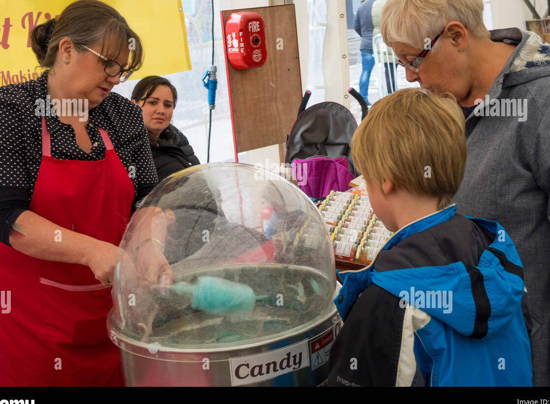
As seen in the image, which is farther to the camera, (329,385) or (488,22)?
(488,22)

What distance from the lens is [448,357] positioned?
3.26 ft

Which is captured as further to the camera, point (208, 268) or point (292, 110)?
point (292, 110)

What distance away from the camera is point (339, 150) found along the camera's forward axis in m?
3.48

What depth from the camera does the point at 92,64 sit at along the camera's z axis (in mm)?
1573

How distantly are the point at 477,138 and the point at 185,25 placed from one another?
240 cm

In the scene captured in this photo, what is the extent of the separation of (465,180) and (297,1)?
123 inches

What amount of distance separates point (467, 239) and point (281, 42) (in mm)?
3010

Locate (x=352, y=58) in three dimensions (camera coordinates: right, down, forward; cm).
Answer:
(123, -229, 845)

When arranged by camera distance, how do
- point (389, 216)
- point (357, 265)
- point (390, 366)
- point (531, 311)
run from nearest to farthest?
point (390, 366) < point (389, 216) < point (531, 311) < point (357, 265)

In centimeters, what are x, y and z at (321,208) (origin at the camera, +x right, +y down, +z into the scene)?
(18, 3, 204)

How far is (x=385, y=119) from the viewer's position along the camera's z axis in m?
1.15

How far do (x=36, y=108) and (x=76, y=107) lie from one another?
0.39ft

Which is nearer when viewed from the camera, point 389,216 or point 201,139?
point 389,216

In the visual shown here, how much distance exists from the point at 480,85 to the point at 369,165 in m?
0.57

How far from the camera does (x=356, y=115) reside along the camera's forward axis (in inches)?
239

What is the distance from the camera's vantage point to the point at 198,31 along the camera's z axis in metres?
3.81

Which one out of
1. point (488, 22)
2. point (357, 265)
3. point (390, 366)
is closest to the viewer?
point (390, 366)

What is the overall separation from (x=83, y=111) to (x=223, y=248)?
718mm

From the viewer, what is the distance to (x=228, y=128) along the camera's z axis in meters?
4.51

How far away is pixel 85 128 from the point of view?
166cm

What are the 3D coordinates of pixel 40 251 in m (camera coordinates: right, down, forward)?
(-0.63, 0.13, 1.44)

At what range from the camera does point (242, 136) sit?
3.63m
